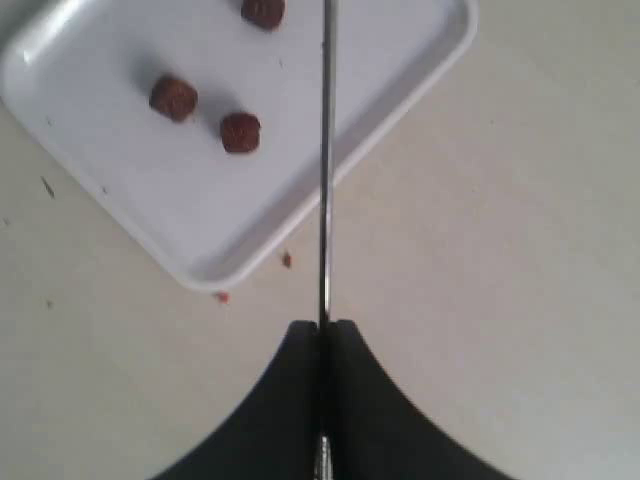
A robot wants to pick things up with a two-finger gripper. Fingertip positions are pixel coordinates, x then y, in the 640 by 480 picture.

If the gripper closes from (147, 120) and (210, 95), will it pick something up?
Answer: Yes

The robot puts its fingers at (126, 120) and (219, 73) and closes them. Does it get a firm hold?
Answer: Yes

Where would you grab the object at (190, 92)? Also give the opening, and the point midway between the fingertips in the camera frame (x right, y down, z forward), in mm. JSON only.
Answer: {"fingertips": [[144, 82], [209, 122]], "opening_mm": 47, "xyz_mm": [-89, -74, 312]}

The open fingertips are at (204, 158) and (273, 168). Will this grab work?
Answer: No

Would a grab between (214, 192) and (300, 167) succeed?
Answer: No

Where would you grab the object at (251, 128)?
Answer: [[204, 134], [277, 138]]

